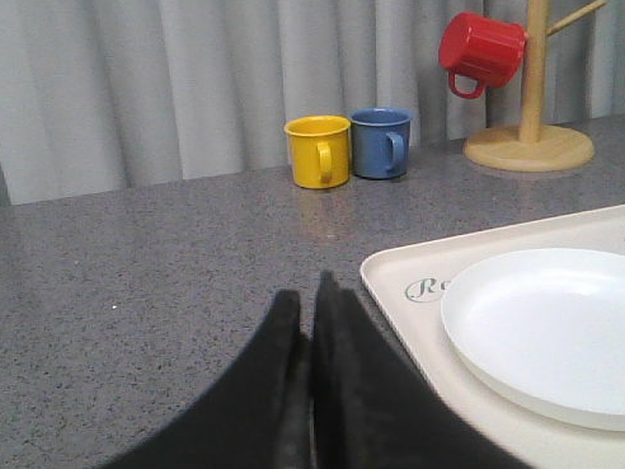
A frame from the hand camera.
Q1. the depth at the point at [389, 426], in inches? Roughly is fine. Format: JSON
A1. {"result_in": 3}

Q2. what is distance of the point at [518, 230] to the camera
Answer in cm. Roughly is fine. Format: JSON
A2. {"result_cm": 56}

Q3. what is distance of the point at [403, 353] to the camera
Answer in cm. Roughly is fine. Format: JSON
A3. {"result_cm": 43}

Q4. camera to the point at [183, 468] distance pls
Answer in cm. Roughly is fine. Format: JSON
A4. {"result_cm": 6}

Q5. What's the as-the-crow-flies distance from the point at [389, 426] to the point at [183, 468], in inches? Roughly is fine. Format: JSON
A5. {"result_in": 1}

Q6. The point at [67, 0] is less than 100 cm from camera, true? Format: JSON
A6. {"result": true}

